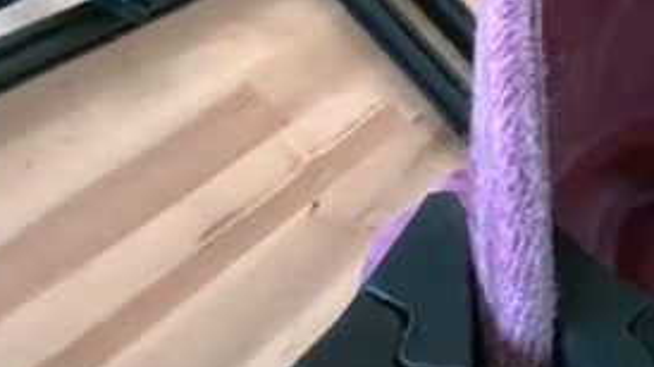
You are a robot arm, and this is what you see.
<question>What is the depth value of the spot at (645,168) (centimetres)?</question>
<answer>16.3 centimetres</answer>
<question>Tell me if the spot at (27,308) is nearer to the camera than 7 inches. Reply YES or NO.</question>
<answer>NO</answer>
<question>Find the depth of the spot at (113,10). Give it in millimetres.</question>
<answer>438 millimetres</answer>
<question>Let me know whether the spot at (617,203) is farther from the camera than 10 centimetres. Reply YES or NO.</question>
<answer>YES</answer>
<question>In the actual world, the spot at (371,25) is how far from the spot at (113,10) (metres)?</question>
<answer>0.170 metres</answer>
